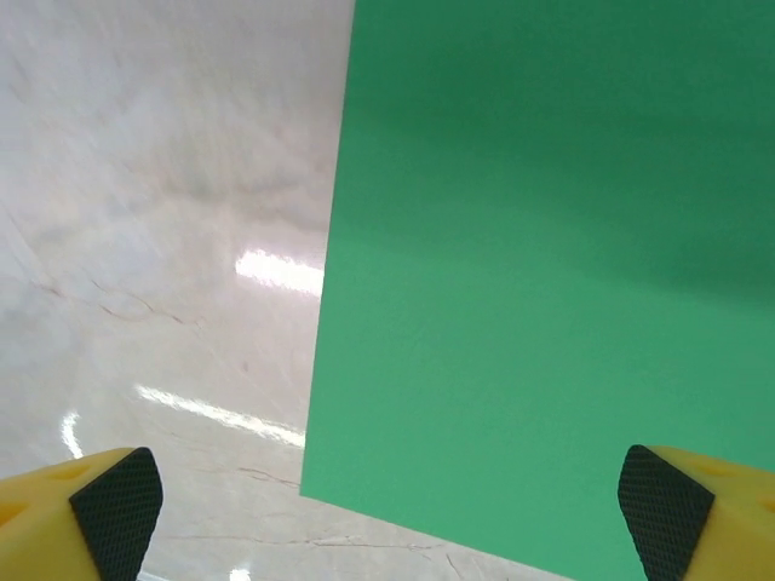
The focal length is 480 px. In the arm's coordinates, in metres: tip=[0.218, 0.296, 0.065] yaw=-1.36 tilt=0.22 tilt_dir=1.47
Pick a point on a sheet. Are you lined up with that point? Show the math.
Sheet: pixel (545, 279)
Going straight down, the gripper lands at: (428, 334)
Gap right in the picture ≈ 0.032 m
Gap up in the picture ≈ 0.021 m
Picture right, in the arm's axes = (cos(yaw), sin(yaw)) = (cos(-1.36), sin(-1.36)) = (0.209, -0.978)
Picture up, in the arm's axes = (-sin(yaw), cos(yaw)) = (0.978, 0.209)
Move = gap right × picture right + gap up × picture up = 0.032 × (0.209, -0.978) + 0.021 × (0.978, 0.209) = (0.027, -0.027) m
Target = tip + move = (0.218, 0.296) + (0.027, -0.027) = (0.245, 0.269) m
Length of the move = √(0.027² + (-0.027)²) = 0.038 m
Lined up (within 0.02 m)? 0.038 ≥ 0.02, so no
